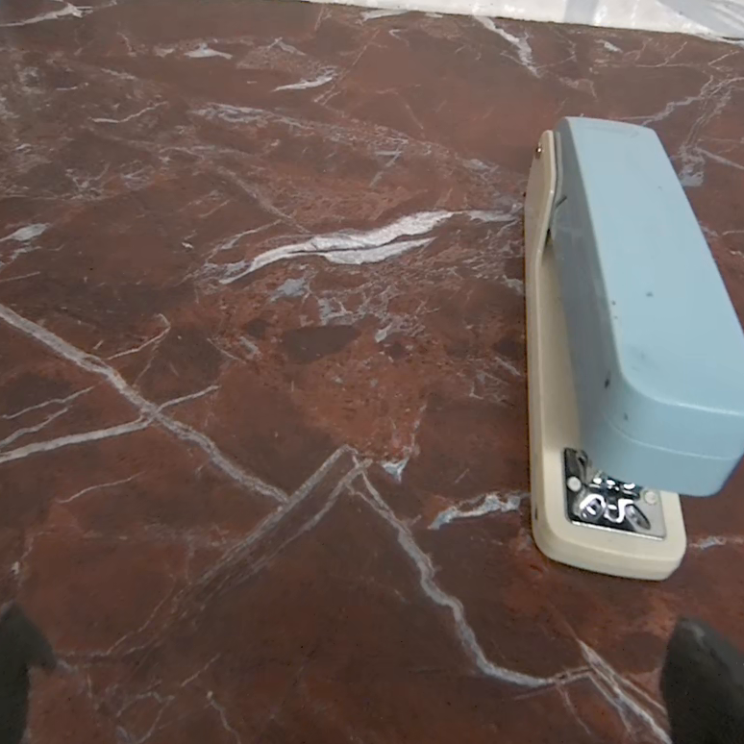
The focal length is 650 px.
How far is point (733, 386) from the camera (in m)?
0.142
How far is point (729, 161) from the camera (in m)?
0.304
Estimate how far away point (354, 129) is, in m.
0.308
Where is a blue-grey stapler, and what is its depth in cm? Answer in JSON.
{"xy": [645, 384], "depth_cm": 14.2}
